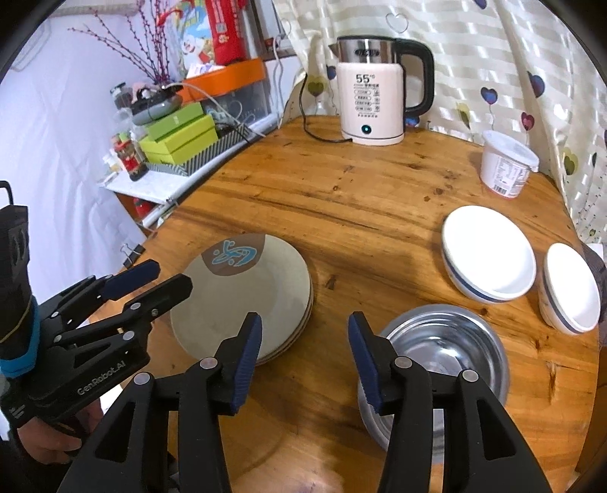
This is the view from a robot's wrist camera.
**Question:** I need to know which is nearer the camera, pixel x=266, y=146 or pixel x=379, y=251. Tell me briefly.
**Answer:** Pixel x=379, y=251, I think.

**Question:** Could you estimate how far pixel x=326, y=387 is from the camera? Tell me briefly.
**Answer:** Looks like 0.180 metres.

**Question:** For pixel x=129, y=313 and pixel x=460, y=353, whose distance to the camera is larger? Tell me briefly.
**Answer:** Pixel x=460, y=353 is the farther one.

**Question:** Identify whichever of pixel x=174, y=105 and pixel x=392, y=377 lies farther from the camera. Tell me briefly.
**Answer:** It would be pixel x=174, y=105.

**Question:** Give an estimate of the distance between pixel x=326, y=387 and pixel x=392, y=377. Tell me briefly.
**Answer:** Approximately 0.133 metres.

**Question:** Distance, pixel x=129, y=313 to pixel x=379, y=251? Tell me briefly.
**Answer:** Somewhere around 0.248 metres.

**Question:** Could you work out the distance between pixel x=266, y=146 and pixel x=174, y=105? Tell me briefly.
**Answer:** Somewhere around 0.290 metres.

